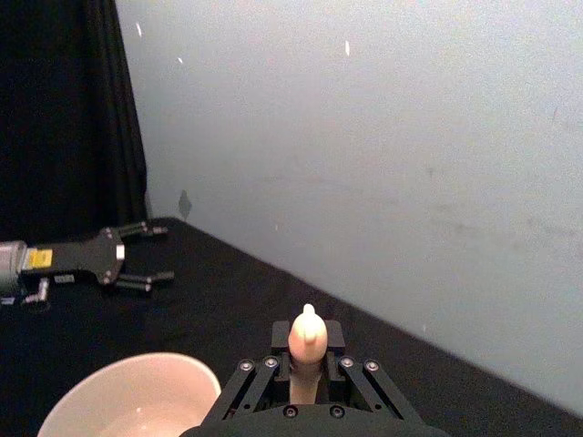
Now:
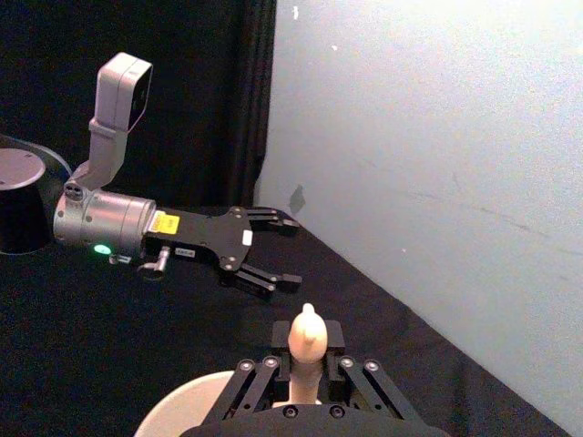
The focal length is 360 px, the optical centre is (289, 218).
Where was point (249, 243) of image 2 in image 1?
[122, 256]
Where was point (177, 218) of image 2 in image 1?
[50, 251]
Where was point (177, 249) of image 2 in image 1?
[55, 278]
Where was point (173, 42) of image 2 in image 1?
[14, 73]
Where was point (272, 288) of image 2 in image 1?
[149, 288]
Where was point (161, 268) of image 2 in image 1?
[43, 297]
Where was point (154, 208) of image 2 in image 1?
[25, 248]
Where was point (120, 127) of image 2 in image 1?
out of view
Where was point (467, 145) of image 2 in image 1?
[297, 130]
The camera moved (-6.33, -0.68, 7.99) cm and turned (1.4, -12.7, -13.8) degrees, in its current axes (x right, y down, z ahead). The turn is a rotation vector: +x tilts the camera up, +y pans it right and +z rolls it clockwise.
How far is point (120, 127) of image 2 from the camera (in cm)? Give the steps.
Same point in image 1: out of view, so can't triangulate
Estimated depth ≈ 25.3 cm
